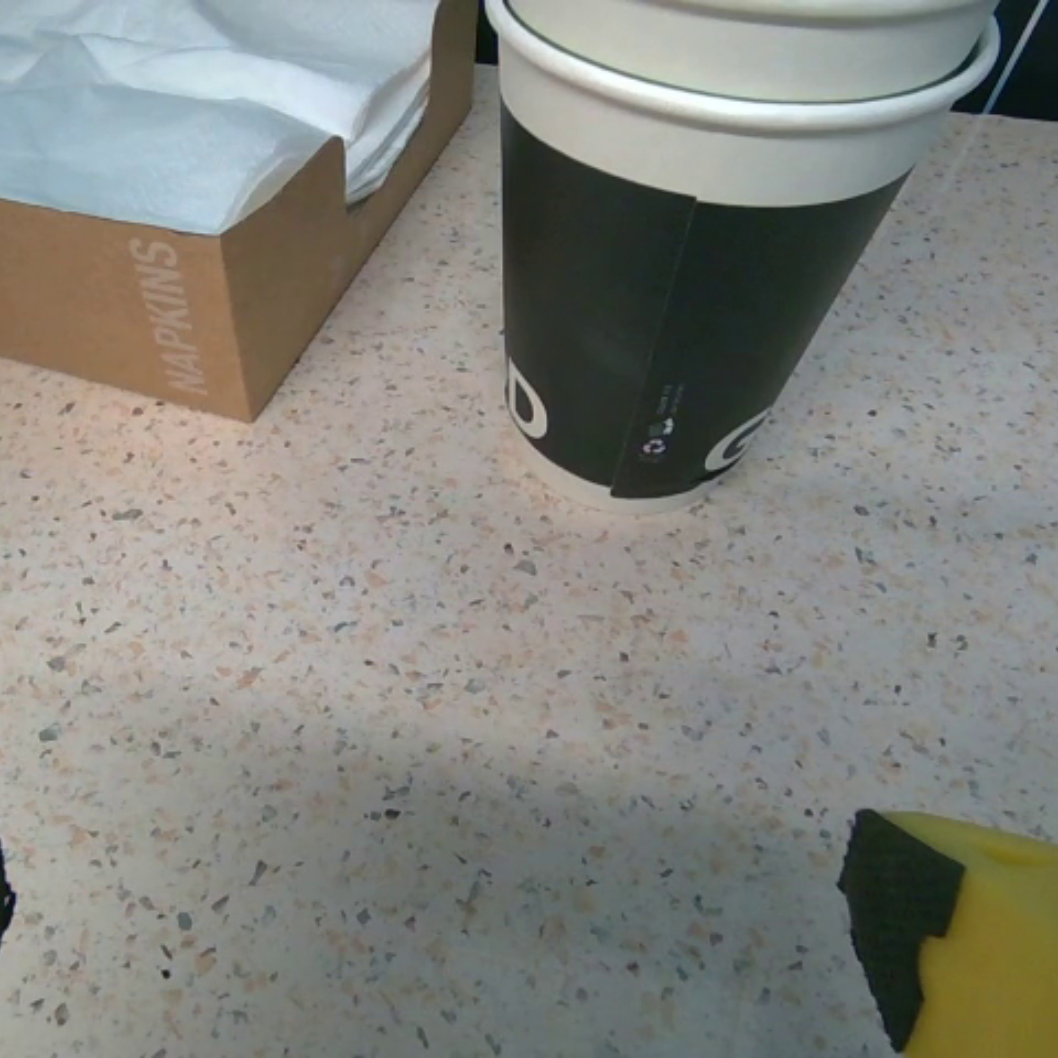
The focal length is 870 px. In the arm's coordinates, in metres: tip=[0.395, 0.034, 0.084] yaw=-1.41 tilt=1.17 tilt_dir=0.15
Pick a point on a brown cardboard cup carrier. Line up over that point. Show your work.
Brown cardboard cup carrier: pixel (197, 320)
Where the gripper would land: (410, 1013)
Offset right in the image ≈ -0.054 m
Offset up in the image ≈ 0.149 m
Image right, in the arm's axes = (cos(yaw), sin(yaw)) = (cos(-1.41), sin(-1.41)) = (0.160, -0.987)
Image up, in the arm's axes = (-sin(yaw), cos(yaw)) = (0.987, 0.160)
Move = offset right · image right + offset up · image up = -0.054 · (0.160, -0.987) + 0.149 · (0.987, 0.160) = (0.138, 0.077) m
Target = tip + move = (0.395, 0.034) + (0.138, 0.077) = (0.533, 0.111) m
Length of the move = √(0.138² + 0.077²) = 0.158 m
Already lined up (within 0.02 m)? 0.158 ≥ 0.02, so no
